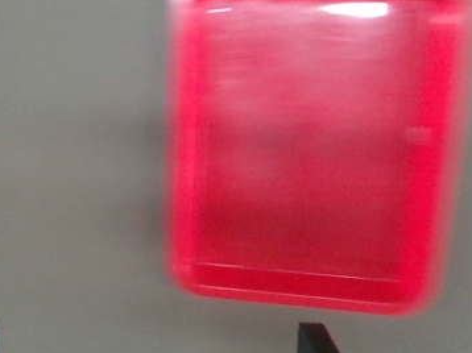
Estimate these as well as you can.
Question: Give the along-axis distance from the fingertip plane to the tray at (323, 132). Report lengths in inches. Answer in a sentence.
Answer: The forward distance from the fingertips along the tool axis to the tray at (323, 132) is 14.0 in.

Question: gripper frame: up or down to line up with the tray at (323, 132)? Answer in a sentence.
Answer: For pointing at the tray at (323, 132), the required vertical shift in the gripper's own frame is up.

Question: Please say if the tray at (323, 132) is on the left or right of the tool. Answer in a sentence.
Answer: For alignment with the tray at (323, 132), the direction of travel is right.

